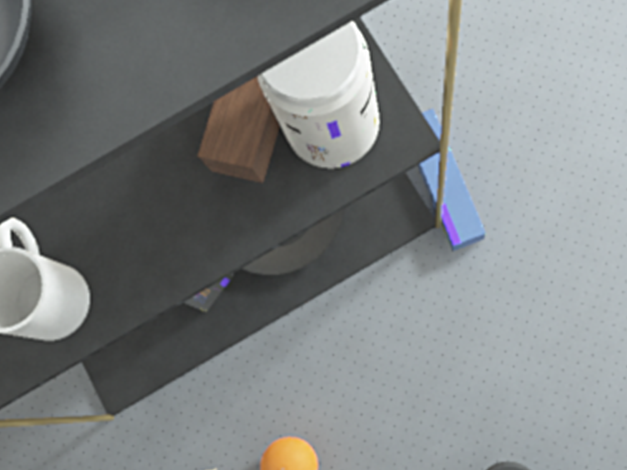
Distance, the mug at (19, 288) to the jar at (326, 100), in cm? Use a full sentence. The jar at (326, 100) lies at a distance from the mug at (19, 288) of about 36.5 cm.
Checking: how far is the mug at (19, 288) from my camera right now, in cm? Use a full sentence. From the lens, the mug at (19, 288) is about 70.9 cm away.
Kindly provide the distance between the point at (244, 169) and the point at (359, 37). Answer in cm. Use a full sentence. distance from the point at (244, 169) to the point at (359, 37) is roughly 17.8 cm
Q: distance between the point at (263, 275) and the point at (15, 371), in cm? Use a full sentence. In the real scene, the point at (263, 275) and the point at (15, 371) are separated by 37.6 cm, point to point.
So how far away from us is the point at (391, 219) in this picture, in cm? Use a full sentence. The distance from the camera to the point at (391, 219) comes out to 99.0 cm.
